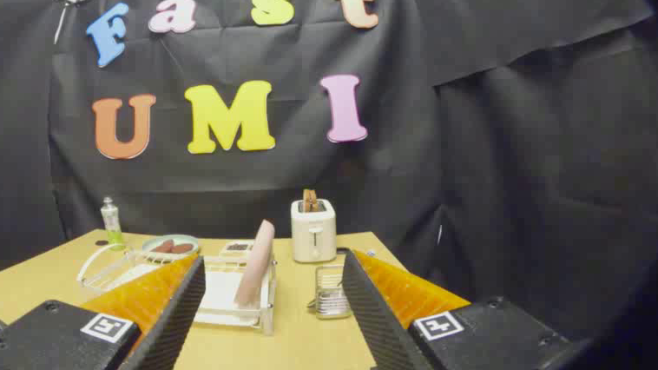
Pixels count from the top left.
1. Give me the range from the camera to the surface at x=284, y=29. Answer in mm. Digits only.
1001
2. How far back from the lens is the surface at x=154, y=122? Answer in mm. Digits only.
917
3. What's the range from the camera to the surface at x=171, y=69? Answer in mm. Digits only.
905
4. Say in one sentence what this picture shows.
A two-fingered gripper with orange pads faces a light wooden table holding a few kitchen items, with colourful letters on a black cloth backdrop behind it.
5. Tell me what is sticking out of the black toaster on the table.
The toaster is white, not black, and it has brown slices that look like bread sticking out of it.
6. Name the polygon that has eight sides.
An octagon.
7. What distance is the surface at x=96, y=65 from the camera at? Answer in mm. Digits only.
795
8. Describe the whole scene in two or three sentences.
A pale wood-coloured table holds a white toaster with brown slices sticking out of it, a small bottle, a plate with reddish-brown items and a clear rack with a pinkish object on it. Behind it hangs black fabric with large colourful letters in two rows, the lower one reading UMI. Two gripper fingers with orange pads and black-and-white square markers reach in from the bottom of the view.
